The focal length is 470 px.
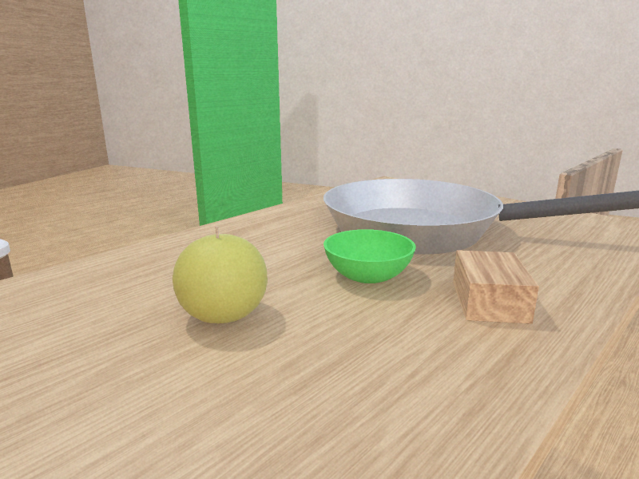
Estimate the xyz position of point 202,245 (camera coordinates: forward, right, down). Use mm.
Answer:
(396, -98, 5)

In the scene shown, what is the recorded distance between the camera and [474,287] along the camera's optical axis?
0.412 metres

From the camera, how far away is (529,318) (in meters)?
0.416

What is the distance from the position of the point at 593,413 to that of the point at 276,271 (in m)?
1.104

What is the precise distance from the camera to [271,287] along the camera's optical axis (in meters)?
0.490

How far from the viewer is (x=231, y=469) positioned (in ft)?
0.877

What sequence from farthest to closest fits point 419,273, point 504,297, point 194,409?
point 419,273, point 504,297, point 194,409

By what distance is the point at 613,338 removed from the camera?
413 millimetres

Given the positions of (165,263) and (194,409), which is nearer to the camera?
(194,409)

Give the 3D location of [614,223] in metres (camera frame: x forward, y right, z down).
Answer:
(0.687, 0.429, -0.024)

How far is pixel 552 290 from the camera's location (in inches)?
18.94

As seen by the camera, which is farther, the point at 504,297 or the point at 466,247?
the point at 466,247

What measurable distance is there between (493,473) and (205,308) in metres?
0.238

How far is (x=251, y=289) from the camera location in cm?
39.4

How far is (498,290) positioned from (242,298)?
22.0 centimetres

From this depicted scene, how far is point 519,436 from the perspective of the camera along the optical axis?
0.954ft

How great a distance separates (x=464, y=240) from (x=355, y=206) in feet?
0.657
